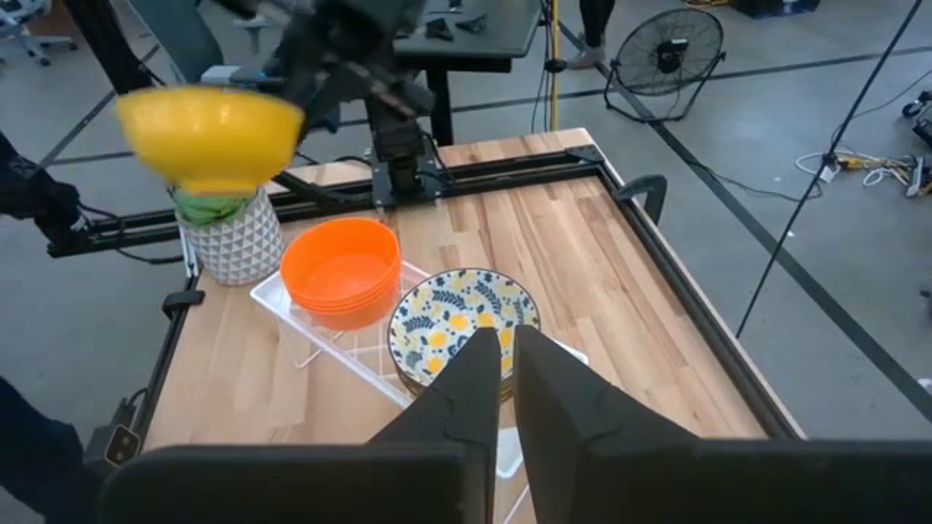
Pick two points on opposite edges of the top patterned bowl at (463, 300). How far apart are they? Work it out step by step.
True size ≈ 12.7 cm
Edges: (389, 331), (540, 321)
Apparent size = sqrt((540 - 389)^2 + (331 - 321)^2) = 151 px
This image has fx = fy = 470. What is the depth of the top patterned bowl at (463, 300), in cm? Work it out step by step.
Depth = focal length * true size / apparent size = 470 * 12.7 / 151 = 39.5 cm
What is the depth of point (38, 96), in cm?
350.8
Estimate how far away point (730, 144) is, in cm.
254.1
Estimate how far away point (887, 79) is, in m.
2.922
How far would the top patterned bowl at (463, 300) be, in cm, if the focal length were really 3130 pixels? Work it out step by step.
Depth = focal length * true size / apparent size = 3130 * 12.7 / 151 = 263.3 cm
